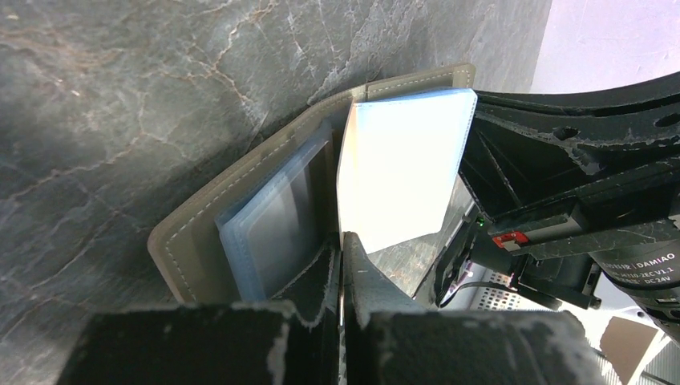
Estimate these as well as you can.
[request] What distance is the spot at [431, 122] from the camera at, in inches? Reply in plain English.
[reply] Judging by eye, the spot at [431, 122] is 6.2 inches from the camera.
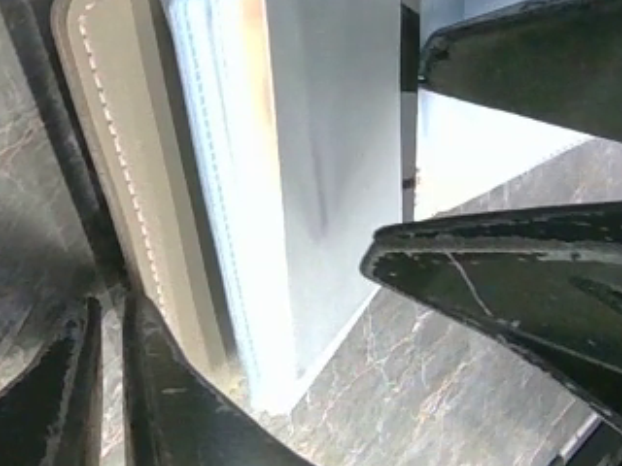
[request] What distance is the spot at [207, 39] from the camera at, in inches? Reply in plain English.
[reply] Judging by eye, the spot at [207, 39] is 4.8 inches from the camera.
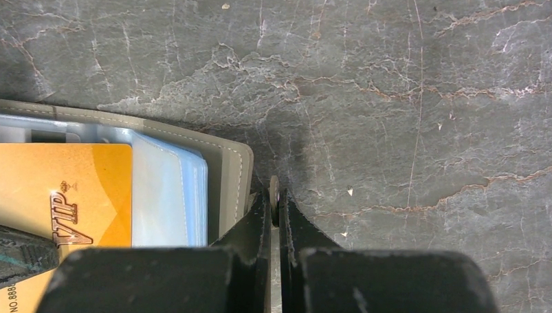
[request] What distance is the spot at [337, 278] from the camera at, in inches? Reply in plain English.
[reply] Judging by eye, the spot at [337, 278] is 1.3 inches from the camera.
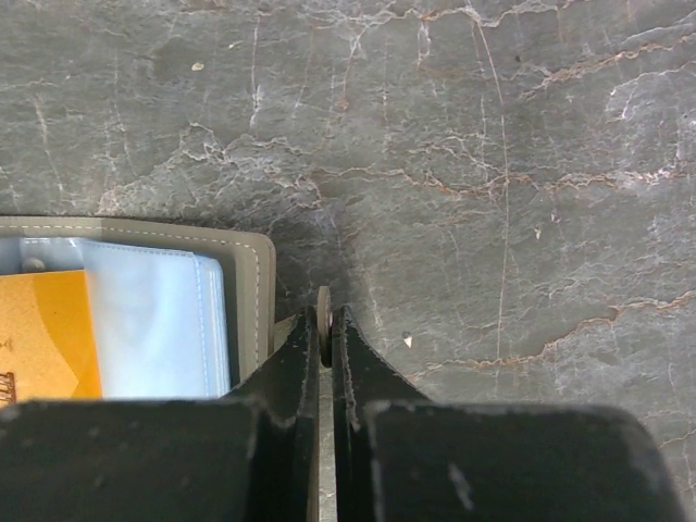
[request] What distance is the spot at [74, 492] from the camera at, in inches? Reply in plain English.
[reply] Judging by eye, the spot at [74, 492] is 1.2 inches from the camera.
